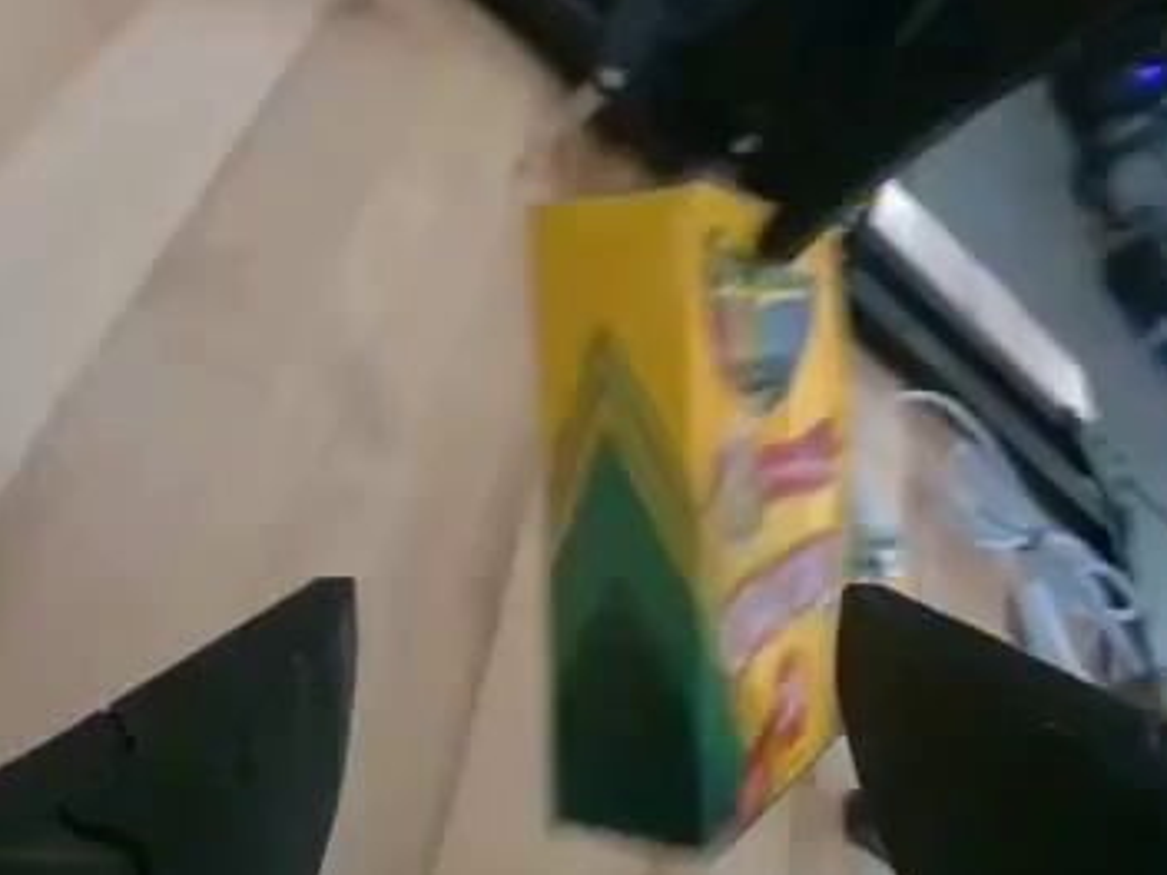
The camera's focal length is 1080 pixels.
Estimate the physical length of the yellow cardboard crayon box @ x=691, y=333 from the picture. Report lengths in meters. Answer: 0.093
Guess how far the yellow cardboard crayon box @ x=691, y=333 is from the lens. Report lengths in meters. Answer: 0.152
